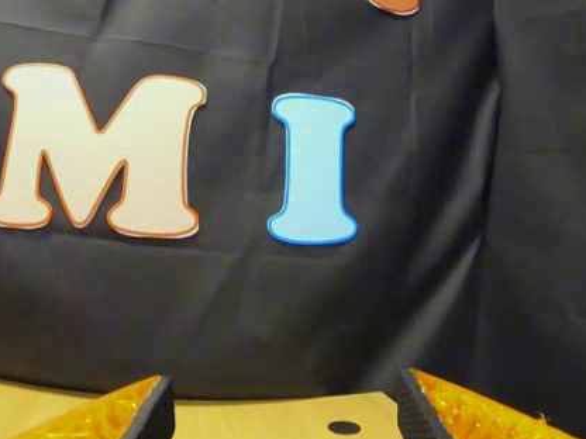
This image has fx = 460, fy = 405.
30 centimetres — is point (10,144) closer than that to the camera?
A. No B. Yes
A
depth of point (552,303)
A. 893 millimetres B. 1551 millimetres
A
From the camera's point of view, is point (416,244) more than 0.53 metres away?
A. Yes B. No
A
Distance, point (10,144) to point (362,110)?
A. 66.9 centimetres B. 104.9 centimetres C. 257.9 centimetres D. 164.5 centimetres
A
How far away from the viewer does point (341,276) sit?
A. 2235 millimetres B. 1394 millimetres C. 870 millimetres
C
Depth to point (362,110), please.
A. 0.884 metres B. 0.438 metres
A
